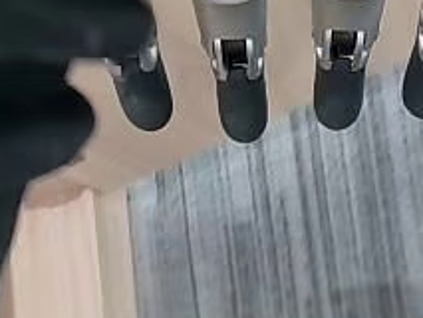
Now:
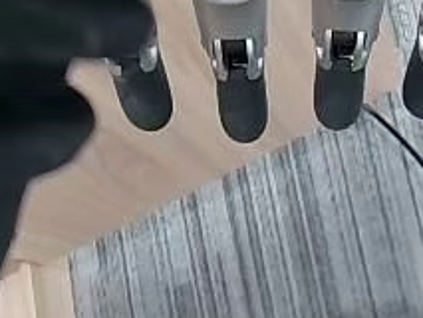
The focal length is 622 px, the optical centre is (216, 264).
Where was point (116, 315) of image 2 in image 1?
[172, 250]
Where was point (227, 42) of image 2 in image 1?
on the gripper
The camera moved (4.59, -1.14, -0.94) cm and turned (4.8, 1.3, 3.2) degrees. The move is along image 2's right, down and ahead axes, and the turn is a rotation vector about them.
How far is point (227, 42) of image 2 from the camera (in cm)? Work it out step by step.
Match in image 1: it moves with the camera, so can't triangulate
Depth ≈ 15.1 cm
